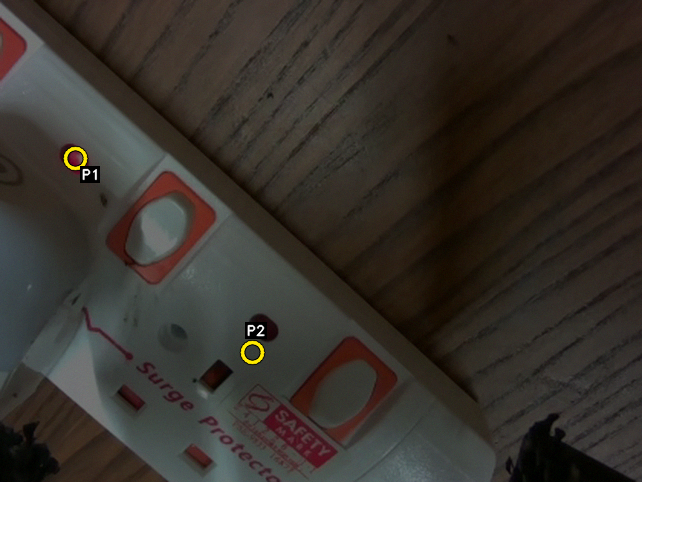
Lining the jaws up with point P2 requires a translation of 0.005 meters to the left and 0.008 meters up.
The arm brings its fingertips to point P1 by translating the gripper 0.043 meters to the left, 0.049 meters up and 0.035 meters forward.
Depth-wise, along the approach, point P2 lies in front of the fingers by 0.023 meters.
